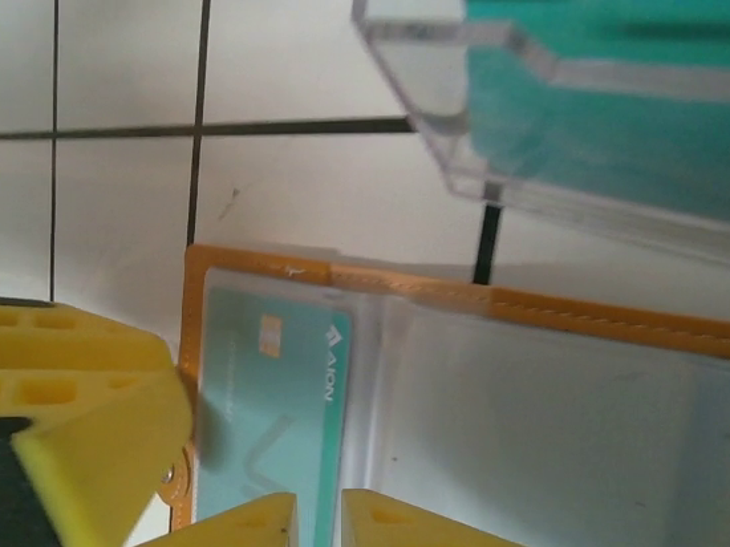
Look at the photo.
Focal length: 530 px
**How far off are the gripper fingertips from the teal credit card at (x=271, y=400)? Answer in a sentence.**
The distance separating the teal credit card at (x=271, y=400) from the fingertips is 57 mm.

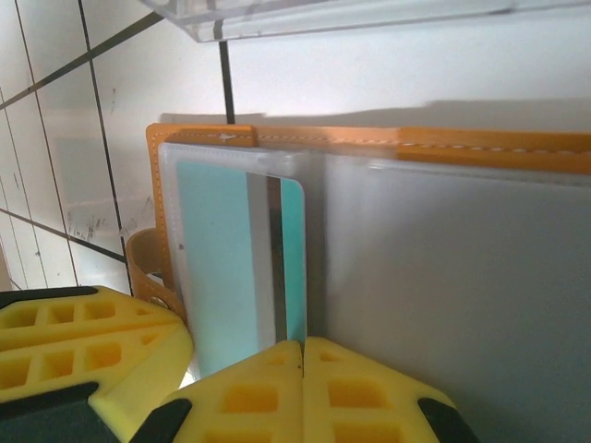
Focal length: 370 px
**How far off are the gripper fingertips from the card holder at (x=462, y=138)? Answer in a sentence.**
The distance separating the card holder at (x=462, y=138) from the fingertips is 64 mm.

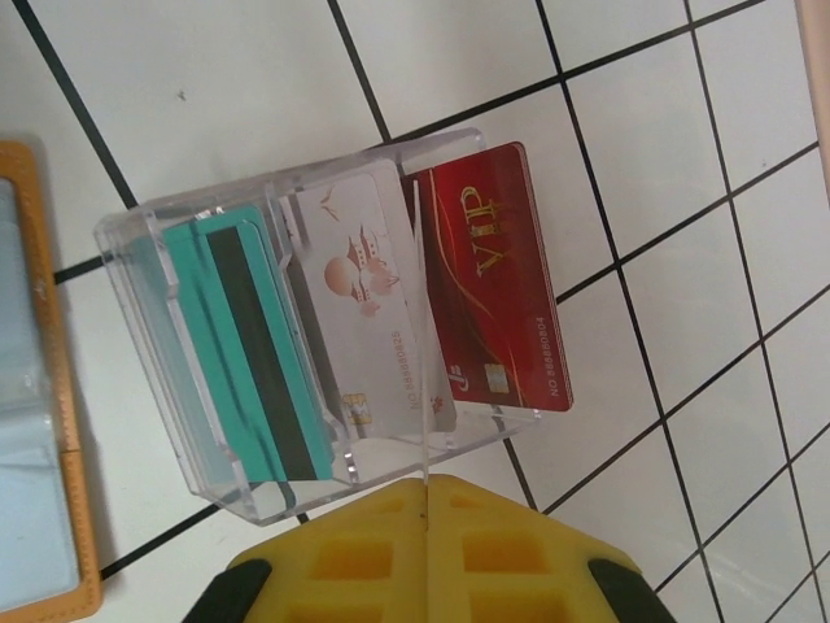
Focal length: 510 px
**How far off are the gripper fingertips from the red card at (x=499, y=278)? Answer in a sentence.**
The distance separating the red card at (x=499, y=278) from the fingertips is 90 mm.

